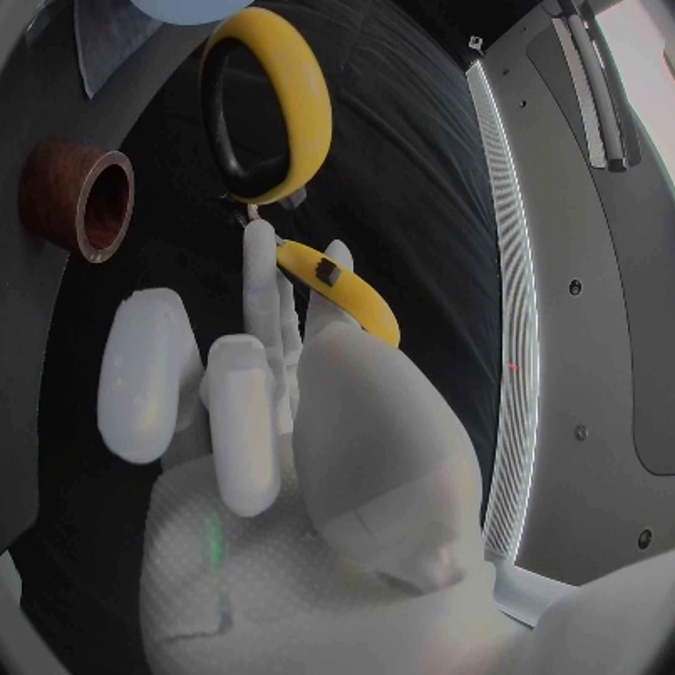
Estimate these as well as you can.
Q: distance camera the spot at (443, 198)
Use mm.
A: 1062
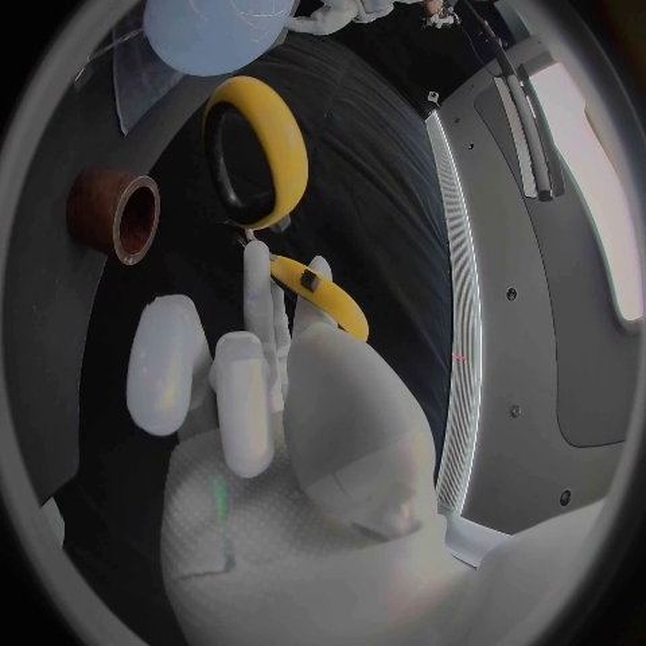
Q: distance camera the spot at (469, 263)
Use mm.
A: 1153
